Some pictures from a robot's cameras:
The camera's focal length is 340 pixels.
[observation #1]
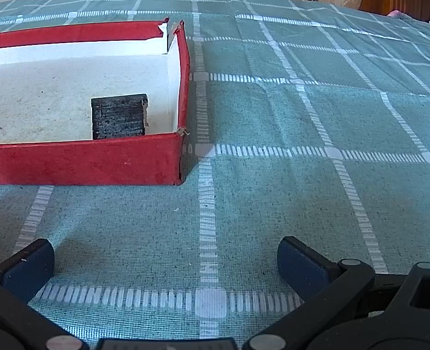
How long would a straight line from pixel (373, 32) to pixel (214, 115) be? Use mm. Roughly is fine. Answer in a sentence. A straight line from pixel (373, 32) to pixel (214, 115) would be 411 mm long.
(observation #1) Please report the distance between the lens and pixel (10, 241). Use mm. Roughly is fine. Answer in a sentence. The estimated depth of pixel (10, 241) from the camera is 151 mm.
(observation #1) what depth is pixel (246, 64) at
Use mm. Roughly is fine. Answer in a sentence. Judging by eye, pixel (246, 64) is 330 mm from the camera.
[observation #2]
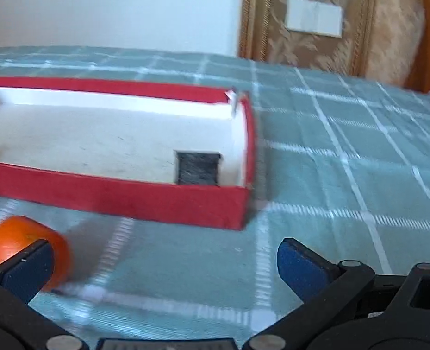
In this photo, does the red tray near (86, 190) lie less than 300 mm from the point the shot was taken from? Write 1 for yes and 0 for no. 1
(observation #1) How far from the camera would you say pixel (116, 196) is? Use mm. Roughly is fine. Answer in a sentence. The camera sees pixel (116, 196) at a depth of 183 mm.
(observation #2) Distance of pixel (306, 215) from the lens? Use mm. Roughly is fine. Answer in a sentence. Pixel (306, 215) appears at a camera distance of 257 mm.
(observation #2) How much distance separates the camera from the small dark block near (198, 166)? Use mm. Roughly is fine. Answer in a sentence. The picture puts the small dark block near (198, 166) at a depth of 238 mm.
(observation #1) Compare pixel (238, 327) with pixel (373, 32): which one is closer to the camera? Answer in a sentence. Measured from the camera, the closer of pixel (238, 327) and pixel (373, 32) is pixel (238, 327).
